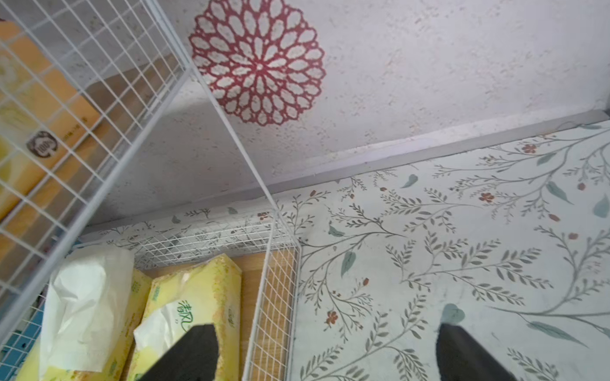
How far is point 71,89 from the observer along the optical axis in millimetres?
145

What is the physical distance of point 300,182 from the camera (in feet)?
1.52

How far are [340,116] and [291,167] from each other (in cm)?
12.0

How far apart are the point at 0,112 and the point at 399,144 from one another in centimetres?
41.1

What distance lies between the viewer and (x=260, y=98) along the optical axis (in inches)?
16.24

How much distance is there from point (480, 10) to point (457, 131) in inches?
6.09

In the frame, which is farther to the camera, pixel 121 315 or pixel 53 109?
pixel 121 315

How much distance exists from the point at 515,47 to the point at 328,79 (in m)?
0.23

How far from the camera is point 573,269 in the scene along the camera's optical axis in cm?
25.8

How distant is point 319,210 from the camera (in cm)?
41.1

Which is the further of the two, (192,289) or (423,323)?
(192,289)

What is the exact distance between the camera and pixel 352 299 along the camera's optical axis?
0.32 meters

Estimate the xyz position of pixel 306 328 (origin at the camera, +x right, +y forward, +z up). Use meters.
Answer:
(0.003, 0.319, -0.136)

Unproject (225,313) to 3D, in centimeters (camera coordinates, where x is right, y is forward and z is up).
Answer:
(-7.8, 30.5, -11.4)

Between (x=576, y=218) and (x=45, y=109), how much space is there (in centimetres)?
42.4

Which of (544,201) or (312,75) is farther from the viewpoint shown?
(312,75)

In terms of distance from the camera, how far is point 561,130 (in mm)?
355

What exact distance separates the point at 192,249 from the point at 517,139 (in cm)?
48.2

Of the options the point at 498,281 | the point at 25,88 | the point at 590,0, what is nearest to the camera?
the point at 25,88

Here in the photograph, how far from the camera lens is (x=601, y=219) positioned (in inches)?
10.78

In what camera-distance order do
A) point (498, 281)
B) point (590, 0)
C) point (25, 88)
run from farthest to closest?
point (590, 0) > point (498, 281) > point (25, 88)

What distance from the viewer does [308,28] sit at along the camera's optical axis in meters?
0.34

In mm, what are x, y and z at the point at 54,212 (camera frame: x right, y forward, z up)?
(-99, 124, -8)
